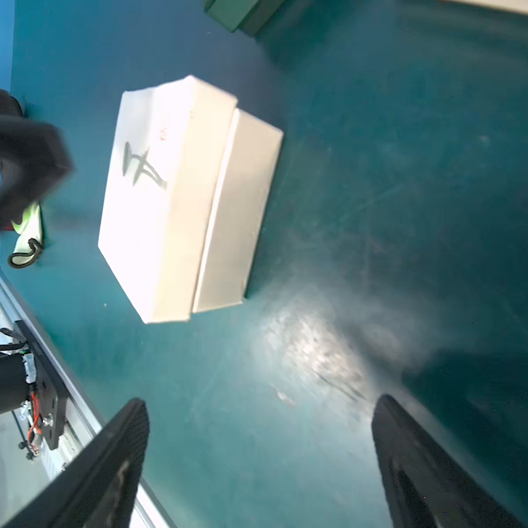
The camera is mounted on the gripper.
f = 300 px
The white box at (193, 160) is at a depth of 11 cm.
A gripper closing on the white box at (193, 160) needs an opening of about 8 cm.
